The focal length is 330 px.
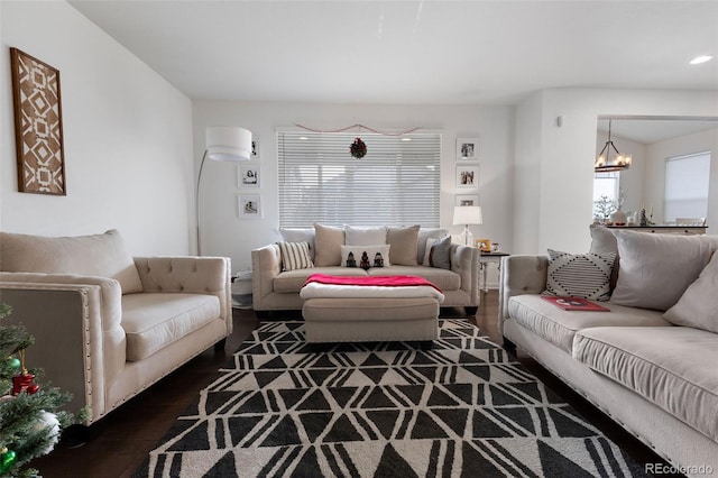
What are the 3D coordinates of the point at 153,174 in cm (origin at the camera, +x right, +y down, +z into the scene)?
(-210, -66, 335)

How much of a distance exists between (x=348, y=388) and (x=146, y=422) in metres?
0.99

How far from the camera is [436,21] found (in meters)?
2.51

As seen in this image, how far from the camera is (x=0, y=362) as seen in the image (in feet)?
2.69

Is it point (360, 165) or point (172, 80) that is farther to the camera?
point (360, 165)

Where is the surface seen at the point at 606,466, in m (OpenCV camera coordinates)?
(0.95, 0.87, 1.26)

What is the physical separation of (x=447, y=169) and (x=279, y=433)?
3.76 m

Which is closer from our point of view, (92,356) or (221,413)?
(92,356)

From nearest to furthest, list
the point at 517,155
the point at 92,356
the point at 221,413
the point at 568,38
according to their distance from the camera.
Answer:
the point at 92,356
the point at 221,413
the point at 568,38
the point at 517,155

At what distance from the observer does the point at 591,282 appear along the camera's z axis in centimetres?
212

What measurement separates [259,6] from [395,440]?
9.19 ft

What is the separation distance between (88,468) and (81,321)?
0.56 meters

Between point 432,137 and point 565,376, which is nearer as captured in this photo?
point 565,376

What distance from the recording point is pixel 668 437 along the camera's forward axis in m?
1.15

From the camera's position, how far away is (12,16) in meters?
1.89

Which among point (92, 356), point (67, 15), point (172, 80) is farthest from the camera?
point (172, 80)

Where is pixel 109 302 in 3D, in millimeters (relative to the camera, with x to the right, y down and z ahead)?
(-1069, 271, 1406)

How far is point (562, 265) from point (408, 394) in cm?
138

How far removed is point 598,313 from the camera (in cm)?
178

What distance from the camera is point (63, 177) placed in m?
2.23

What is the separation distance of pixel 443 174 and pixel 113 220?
3665mm

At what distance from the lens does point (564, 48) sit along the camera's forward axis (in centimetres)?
293

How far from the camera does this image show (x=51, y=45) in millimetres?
2154
